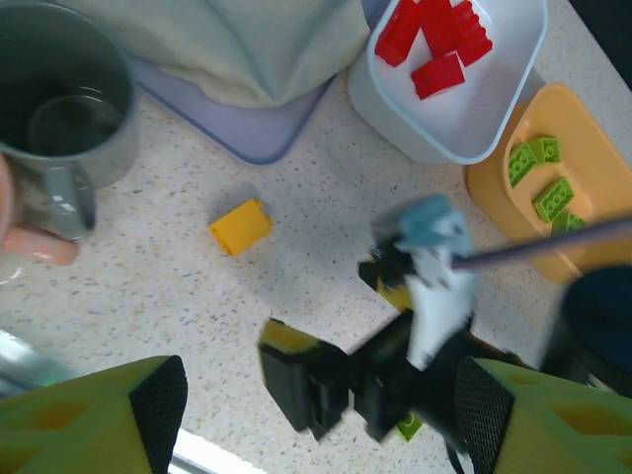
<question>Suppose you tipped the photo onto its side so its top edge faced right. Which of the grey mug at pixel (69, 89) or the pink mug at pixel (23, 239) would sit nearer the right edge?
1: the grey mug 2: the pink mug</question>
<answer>1</answer>
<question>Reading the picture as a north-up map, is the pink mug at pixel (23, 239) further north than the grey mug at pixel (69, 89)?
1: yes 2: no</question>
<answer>2</answer>
